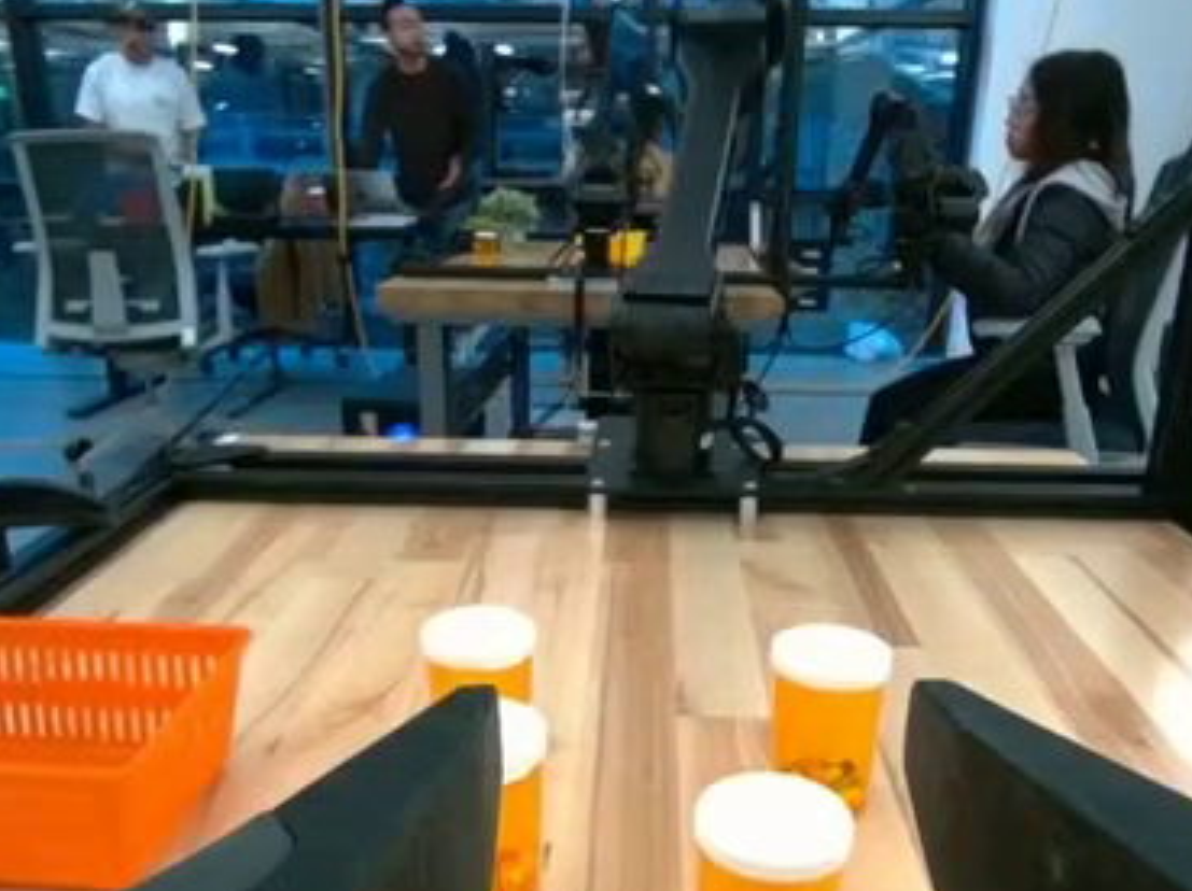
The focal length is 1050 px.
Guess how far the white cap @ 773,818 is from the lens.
29.4 centimeters
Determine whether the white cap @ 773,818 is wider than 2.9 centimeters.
yes
